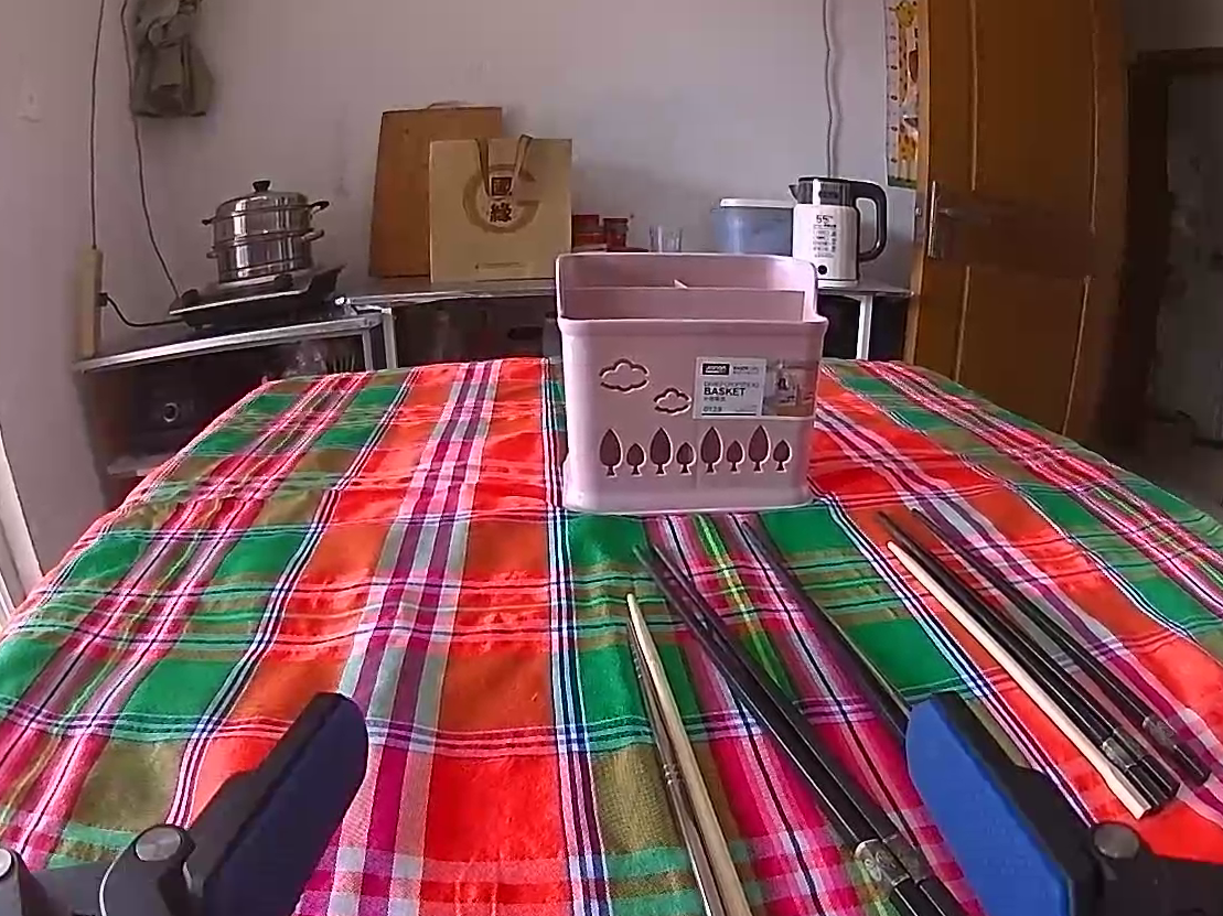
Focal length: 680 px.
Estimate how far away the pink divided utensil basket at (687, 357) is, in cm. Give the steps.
Physical size ~ 13.8 cm
Edge pixels: (565, 383), (815, 383)
Size in the image = 815 - 565 = 250 px
Distance from the camera = focal length * physical size / size in the image = 680 * 13.8 / 250 = 37.5 cm
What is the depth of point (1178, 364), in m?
2.759
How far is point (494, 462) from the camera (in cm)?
44.2
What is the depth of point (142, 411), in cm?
125.4
